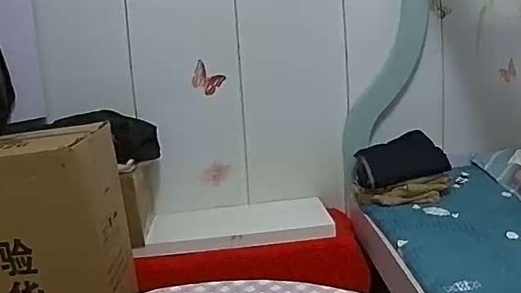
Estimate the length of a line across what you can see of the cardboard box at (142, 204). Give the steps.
True size ≈ 25.6 cm
Edge pixels: (137, 163), (146, 238)
Apparent size = √((146 - 137)² + (238 - 163)²) = 76 px
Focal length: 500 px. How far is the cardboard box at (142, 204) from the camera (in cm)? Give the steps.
Depth = focal length · true size / apparent size = 500 · 25.6 / 76 = 168.4 cm
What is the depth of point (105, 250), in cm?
124.3
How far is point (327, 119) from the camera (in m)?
1.85
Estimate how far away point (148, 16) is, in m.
1.75
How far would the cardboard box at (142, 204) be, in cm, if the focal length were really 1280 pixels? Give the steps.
Depth = focal length · true size / apparent size = 1280 · 25.6 / 76 = 431.2 cm
